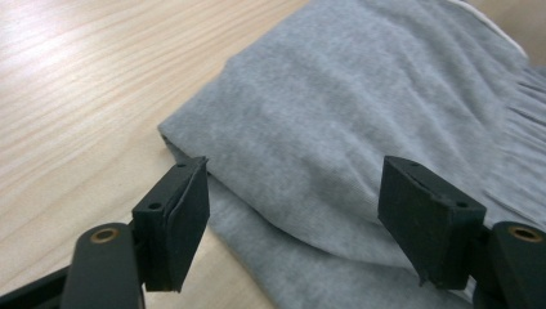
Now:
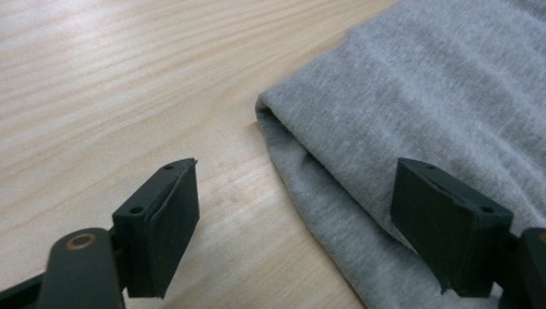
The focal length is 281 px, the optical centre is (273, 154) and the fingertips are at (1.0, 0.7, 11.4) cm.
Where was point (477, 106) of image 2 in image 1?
[332, 108]
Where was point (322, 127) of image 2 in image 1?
[205, 145]
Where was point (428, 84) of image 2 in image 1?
[292, 95]
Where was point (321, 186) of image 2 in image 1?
[220, 192]
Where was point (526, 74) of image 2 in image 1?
[376, 73]
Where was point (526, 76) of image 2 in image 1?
[376, 76]
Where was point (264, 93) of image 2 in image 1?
[161, 124]
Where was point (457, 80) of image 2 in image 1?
[316, 88]
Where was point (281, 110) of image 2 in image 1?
[173, 136]
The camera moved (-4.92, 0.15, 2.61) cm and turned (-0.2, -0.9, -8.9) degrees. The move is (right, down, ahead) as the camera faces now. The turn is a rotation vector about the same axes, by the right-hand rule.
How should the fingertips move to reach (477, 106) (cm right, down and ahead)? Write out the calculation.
Match in image 1: (332, 108)
Lens distortion: small
With the camera's turn undone = (332, 108) rotated by (0.2, 0.9, 8.9) degrees = (343, 117)
Disparity in x = 343 - 477 = -134 px
Pixels from centre = 343 - 273 = 70 px
Depth = (focal length * move right - pixels from centre * move ahead) / disparity = (281 * (-4.92) - 70 * 2.61) / (-134) = (-1382.52 - 182.7) / (-134) = -1565.22 / (-134) = 11.7 cm
Right of the camera = (x - centre x) * depth / focal length = (477 - 273) * 11.7 / 281 = 8.5 cm
Down from the camera = (y - centre y) * depth / focal length = (106 - 154) * 11.7 / 281 = -2.0 cm
Offset = (right, down, depth) - fingertips = (8.5, -2.0, 11.7) - (1.0, 0.7, 11.4) = (7.5, -2.7, 0.3) cm
Is that point where the fingertips would close? no
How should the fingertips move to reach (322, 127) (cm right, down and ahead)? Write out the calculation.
Match in image 1: (205, 145)
Lens distortion: small
With the camera's turn undone = (205, 145) rotated by (0.2, 0.9, 8.9) degrees = (212, 134)
Disparity in x = 212 - 322 = -110 px
Pixels from centre = 212 - 273 = -61 px
Depth = (focal length * move right - pixels from centre * move ahead) / disparity = (281 * (-4.92) - (-61) * 2.61) / (-110) = (-1382.52 - (-159.21)) / (-110) = -1223.31 / (-110) = 11.1 cm
Right of the camera = (x - centre x) * depth / focal length = (322 - 273) * 11.1 / 281 = 1.9 cm
Down from the camera = (y - centre y) * depth / focal length = (127 - 154) * 11.1 / 281 = -1.1 cm
Offset = (right, down, depth) - fingertips = (1.9, -1.1, 11.1) - (1.0, 0.7, 11.4) = (0.9, -1.8, -0.3) cm
Is that point where the fingertips would close? no
